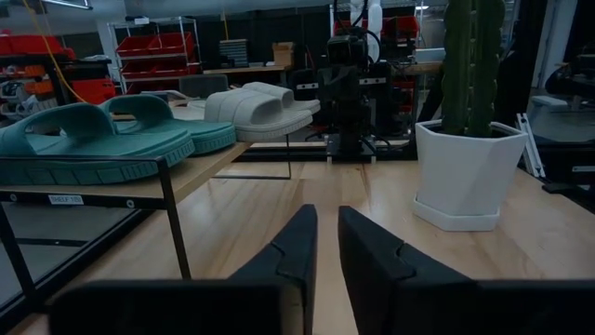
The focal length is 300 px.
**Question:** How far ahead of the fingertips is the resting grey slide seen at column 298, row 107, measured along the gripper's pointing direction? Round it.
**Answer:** 41 cm from the fingertips.

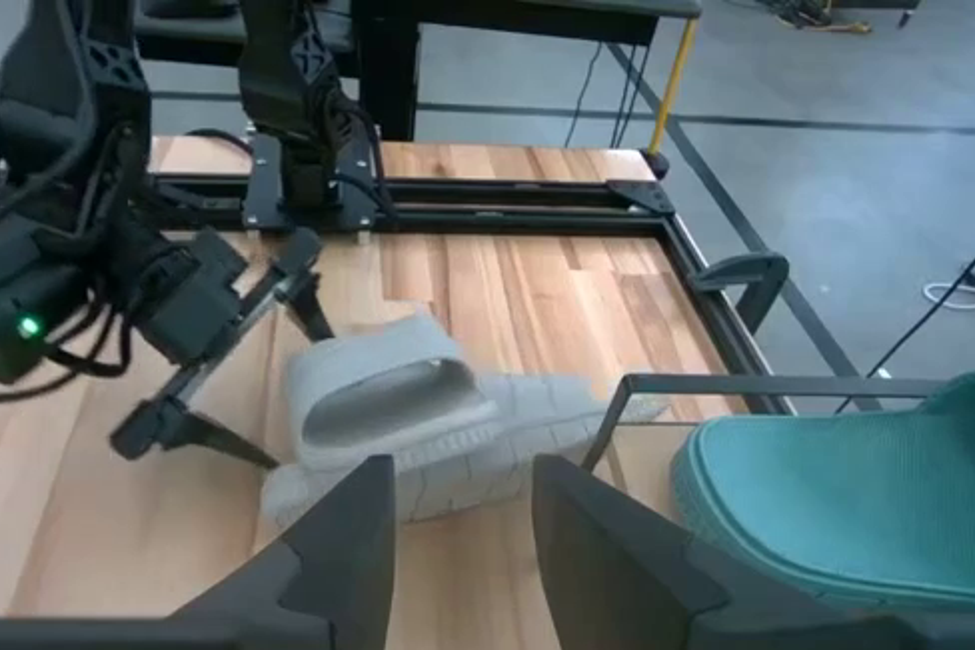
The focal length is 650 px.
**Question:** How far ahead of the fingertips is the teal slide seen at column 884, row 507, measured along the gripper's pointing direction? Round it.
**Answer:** 13 cm from the fingertips.

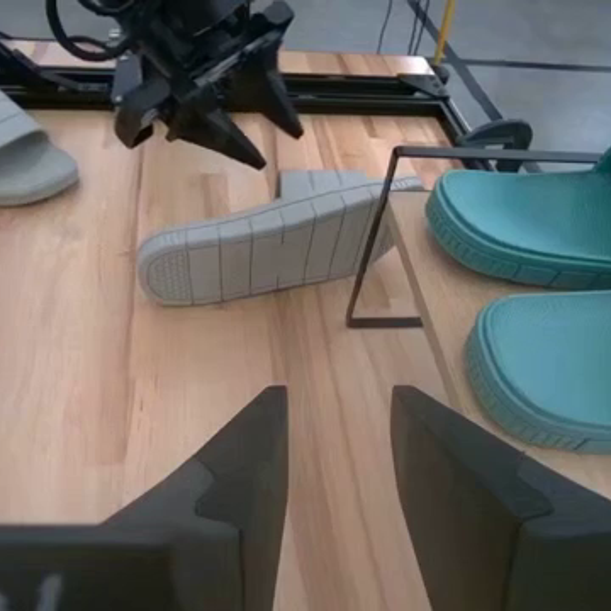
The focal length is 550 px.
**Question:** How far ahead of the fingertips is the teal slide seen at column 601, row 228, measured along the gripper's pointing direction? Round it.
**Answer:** 24 cm from the fingertips.

